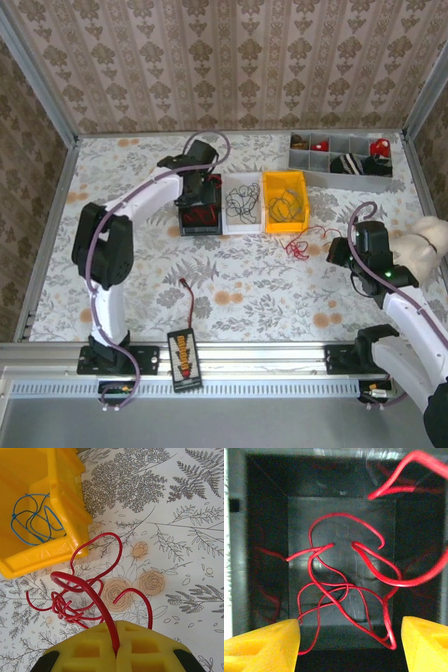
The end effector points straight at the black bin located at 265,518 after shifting 51 mm left and 47 mm up.
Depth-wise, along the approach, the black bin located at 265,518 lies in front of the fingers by 41 mm.
